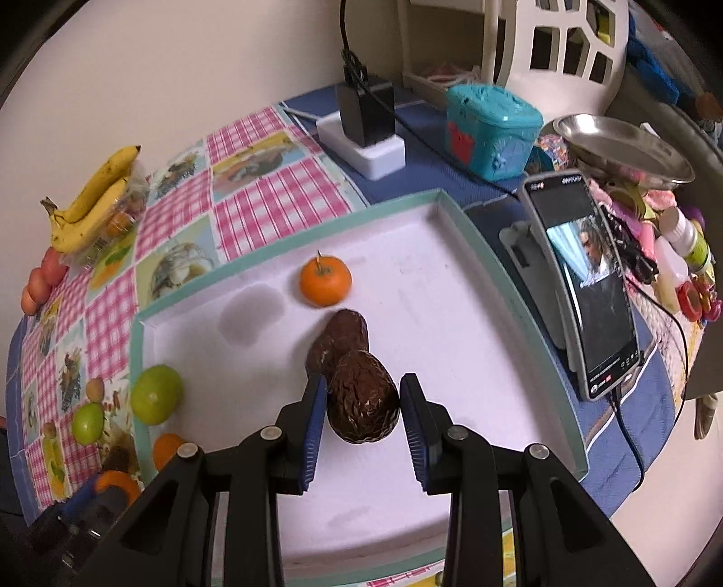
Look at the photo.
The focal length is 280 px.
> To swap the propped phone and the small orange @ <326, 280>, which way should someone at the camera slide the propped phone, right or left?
Left.
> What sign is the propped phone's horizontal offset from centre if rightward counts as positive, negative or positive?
Positive.
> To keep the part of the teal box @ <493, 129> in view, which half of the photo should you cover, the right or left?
Left.
